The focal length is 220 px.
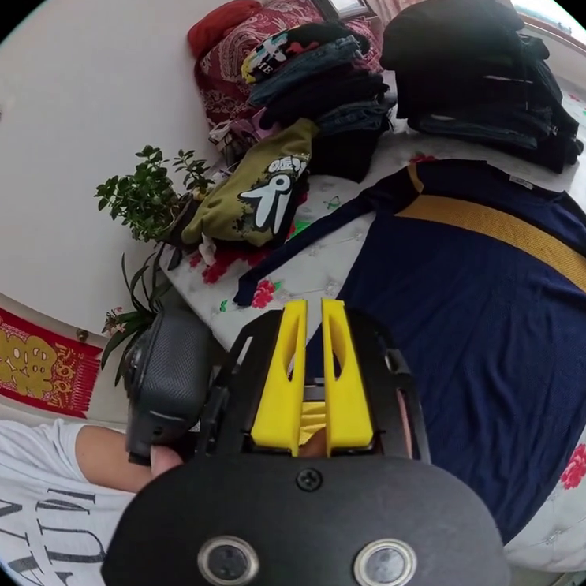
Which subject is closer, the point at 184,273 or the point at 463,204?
the point at 463,204

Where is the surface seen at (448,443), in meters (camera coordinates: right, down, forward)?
(0.236, 0.226, 0.234)

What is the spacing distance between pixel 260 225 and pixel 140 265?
0.940 meters

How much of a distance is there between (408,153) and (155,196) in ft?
2.708

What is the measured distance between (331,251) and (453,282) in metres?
0.277

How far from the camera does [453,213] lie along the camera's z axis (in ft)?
1.268

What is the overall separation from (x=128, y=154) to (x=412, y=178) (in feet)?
4.168

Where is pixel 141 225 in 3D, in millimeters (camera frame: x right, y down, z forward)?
(-512, -235, 631)

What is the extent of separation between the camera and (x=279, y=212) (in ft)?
1.744

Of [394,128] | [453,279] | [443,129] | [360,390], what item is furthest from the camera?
[394,128]

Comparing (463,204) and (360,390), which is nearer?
(360,390)

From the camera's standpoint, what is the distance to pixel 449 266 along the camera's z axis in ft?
1.151

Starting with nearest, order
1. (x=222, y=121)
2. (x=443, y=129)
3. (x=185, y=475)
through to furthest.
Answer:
1. (x=185, y=475)
2. (x=443, y=129)
3. (x=222, y=121)

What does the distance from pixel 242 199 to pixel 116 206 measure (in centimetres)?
55.0

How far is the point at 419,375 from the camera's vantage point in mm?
305

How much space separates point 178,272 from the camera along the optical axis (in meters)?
0.878

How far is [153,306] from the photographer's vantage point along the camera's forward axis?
3.469 ft

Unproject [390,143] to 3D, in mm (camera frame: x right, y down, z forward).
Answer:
(305, -484, 580)

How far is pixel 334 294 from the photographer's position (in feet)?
1.507

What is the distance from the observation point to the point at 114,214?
643 mm

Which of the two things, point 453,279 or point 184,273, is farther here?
point 184,273

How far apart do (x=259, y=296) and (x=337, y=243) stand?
0.786 feet

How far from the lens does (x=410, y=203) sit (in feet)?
1.488
